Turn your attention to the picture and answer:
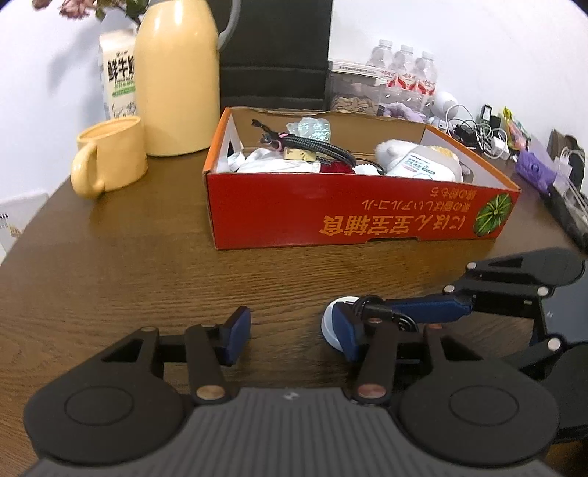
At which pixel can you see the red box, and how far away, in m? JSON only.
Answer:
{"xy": [352, 215], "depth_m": 0.220}

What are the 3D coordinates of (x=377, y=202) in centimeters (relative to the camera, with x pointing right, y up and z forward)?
(7.0, 3.5, 21.5)

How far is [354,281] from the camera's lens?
21.2 cm

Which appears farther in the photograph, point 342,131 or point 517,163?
point 517,163

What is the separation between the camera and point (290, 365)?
155mm

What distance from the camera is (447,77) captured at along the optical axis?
0.59 m

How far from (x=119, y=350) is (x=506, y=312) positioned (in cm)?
19.6

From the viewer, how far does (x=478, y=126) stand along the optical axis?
2.170ft

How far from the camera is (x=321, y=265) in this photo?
22.3 cm

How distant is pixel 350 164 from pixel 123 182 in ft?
0.94

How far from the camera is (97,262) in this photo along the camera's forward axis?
0.21m

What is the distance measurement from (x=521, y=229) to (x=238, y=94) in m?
0.56

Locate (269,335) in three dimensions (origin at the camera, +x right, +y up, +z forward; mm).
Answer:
(-15, -59, 171)

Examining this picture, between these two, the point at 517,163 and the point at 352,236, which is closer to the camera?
the point at 352,236

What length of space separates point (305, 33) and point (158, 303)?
52.2cm

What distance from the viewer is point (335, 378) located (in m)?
0.15

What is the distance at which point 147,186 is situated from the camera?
313mm

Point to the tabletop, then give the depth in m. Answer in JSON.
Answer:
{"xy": [121, 264], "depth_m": 0.207}

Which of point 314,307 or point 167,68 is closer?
point 314,307
